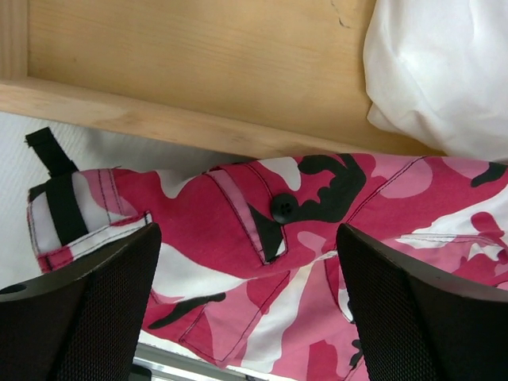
<question>How far forward is the black strap located at column 41, row 140, measured from the fingertips along where the gripper points?
A: 2.4 inches B: 1.0 inches C: 1.5 inches D: 0.6 inches</question>
<answer>A</answer>
<question>Tell me if the tool tip is pointed at the wooden strip located at column 37, row 98 with no more than 2 inches of miss.
A: No B: Yes</question>
<answer>A</answer>
<question>How much left-right adjustment before the fingers are lined up with the black strap located at column 41, row 140?
A: left by 4.9 inches B: right by 4.9 inches</question>
<answer>A</answer>
<question>How far forward must the end effector still travel before its fingertips draw even with the wooden strip located at column 37, row 98?
A: 2.7 inches B: 1.4 inches</question>
<answer>A</answer>
